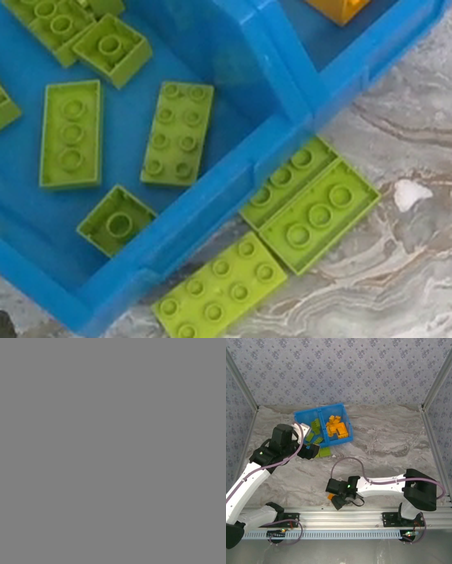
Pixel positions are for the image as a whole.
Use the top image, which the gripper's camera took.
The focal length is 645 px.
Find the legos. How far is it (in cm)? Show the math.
Position in the image: (71, 134)
Opposite edges: (41, 134), (102, 134)
Size in the image = 102 - 41 = 61 px
Actual size: about 3.6 cm
Depth = focal length * actual size / size in the image = 645 * 3.6 / 61 = 38.1 cm
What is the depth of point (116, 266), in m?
0.295
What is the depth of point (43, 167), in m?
0.356
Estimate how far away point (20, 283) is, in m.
0.260
